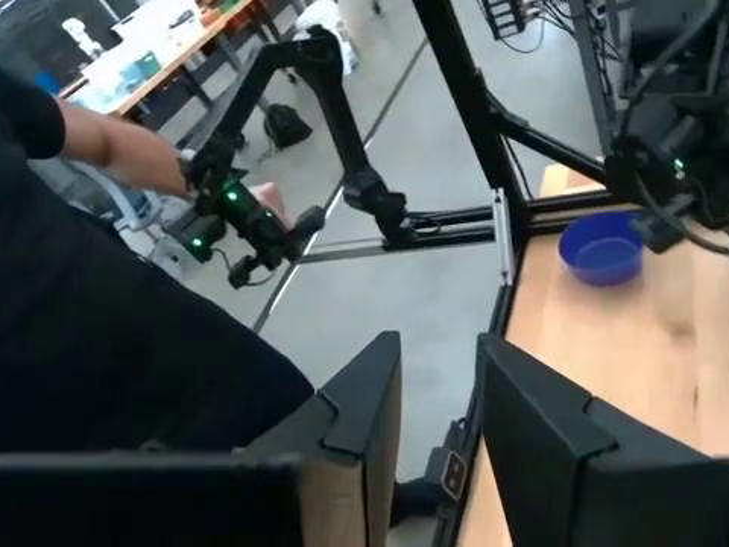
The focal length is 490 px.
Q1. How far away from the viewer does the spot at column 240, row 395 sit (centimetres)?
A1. Approximately 86.6 centimetres.

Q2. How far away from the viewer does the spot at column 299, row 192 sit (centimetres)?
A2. Approximately 347.1 centimetres.

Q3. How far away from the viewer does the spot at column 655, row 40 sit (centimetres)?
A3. Approximately 37.3 centimetres.

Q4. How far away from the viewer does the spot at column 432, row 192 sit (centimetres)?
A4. Approximately 271.4 centimetres.

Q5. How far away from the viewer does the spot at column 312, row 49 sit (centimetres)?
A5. Approximately 69.7 centimetres.

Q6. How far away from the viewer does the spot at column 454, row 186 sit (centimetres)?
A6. Approximately 264.1 centimetres.

